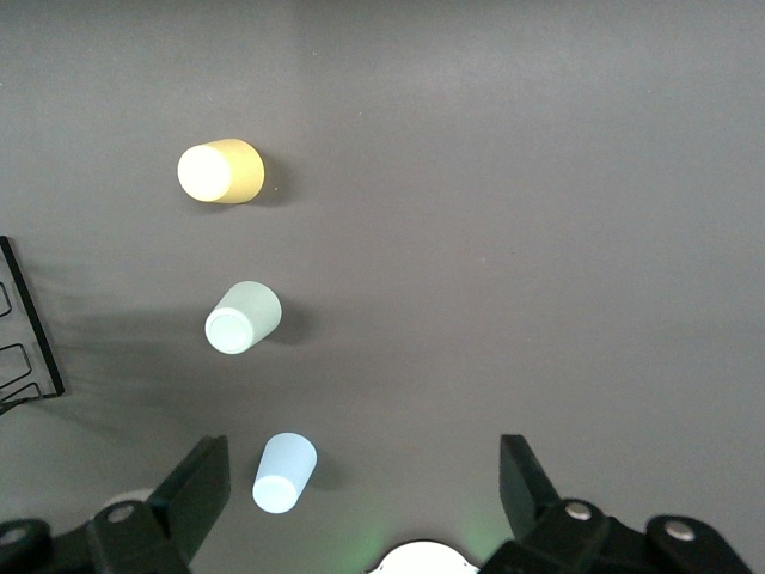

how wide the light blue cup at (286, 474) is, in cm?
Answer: 7
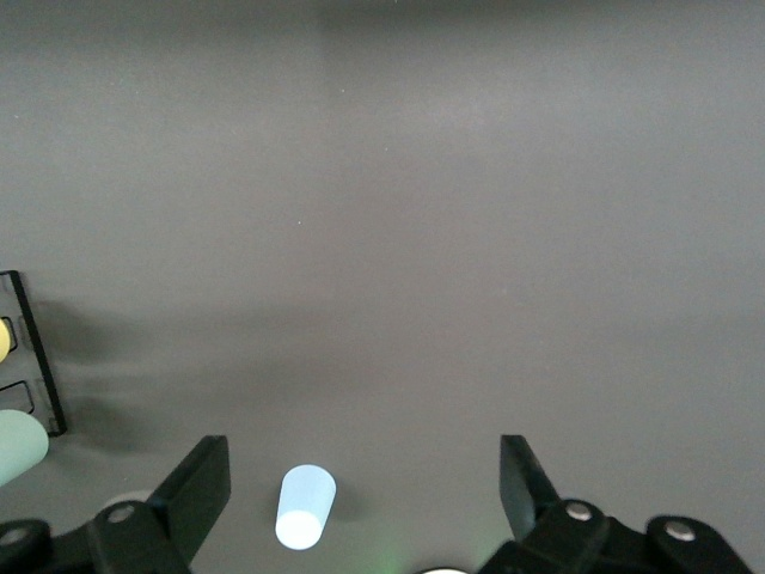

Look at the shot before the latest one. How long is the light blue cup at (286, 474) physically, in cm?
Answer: 10
